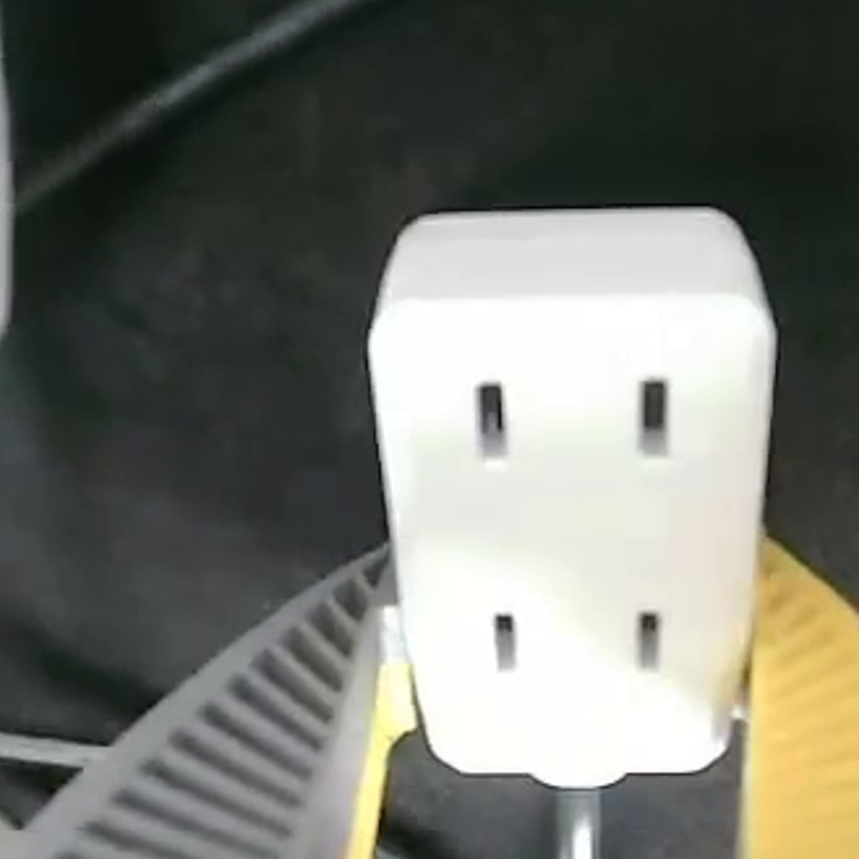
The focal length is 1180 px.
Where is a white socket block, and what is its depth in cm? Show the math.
Position in the image: (575, 361)
Edges: (387, 497), (761, 497)
Size in pixels = 761 - 387 = 374 px
Actual size: about 3.0 cm
Depth = focal length * actual size / size in pixels = 1180 * 3.0 / 374 = 9.5 cm
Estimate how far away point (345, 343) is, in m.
0.113
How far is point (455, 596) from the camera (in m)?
0.101
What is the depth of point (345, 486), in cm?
12.0
